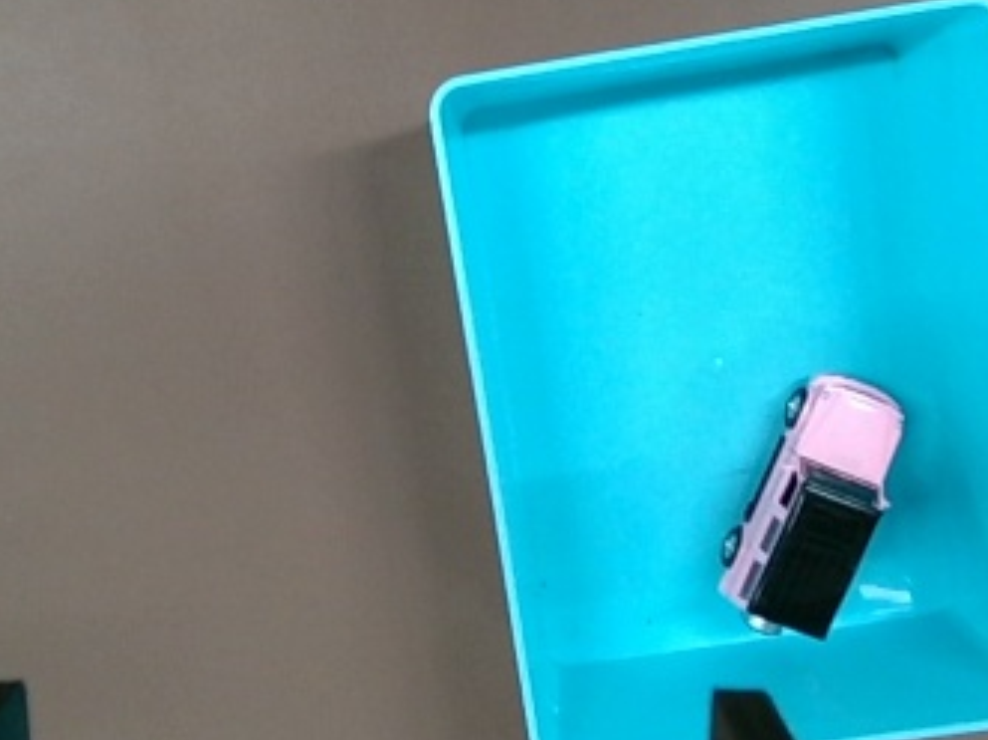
Question: I need the length of the pink jeep toy at (x=792, y=556).
a: 27.6 cm
b: 13.2 cm
c: 57.9 cm
d: 121.4 cm
Answer: b

Question: how wide would u say the pink jeep toy at (x=792, y=556) is
a: 5.7 cm
b: 9.2 cm
Answer: a

Question: Give me the range from the camera to the turquoise bin at (x=705, y=222).
a: 41.4 cm
b: 81.1 cm
c: 113.6 cm
d: 57.9 cm
Answer: d

